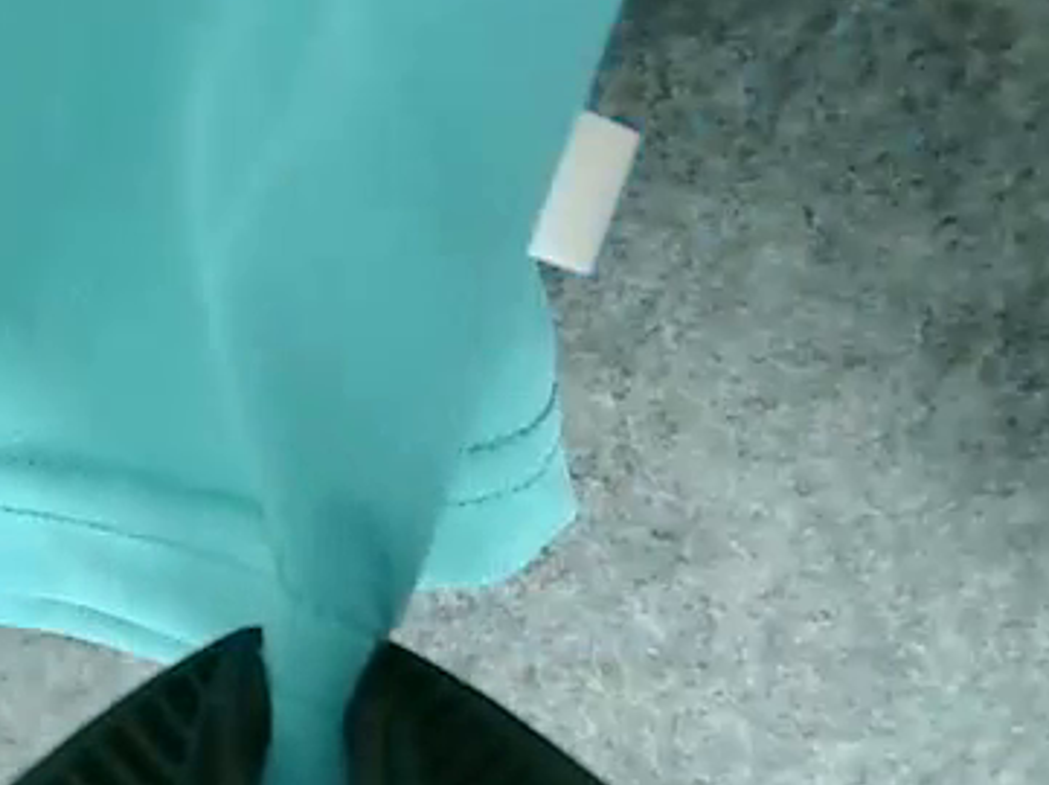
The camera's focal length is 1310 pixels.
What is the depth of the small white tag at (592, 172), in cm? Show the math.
Physical size ≈ 1.9 cm
Endpoints: (558, 266), (611, 121)
Size in pixels = √((611 - 558)² + (266 - 121)²) = 154 px
Distance from the camera = focal length · physical size / size in pixels = 1310 · 1.9 / 154 = 16.2 cm
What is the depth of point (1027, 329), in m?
0.18
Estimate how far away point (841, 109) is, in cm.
17.0
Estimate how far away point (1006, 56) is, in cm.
16.9
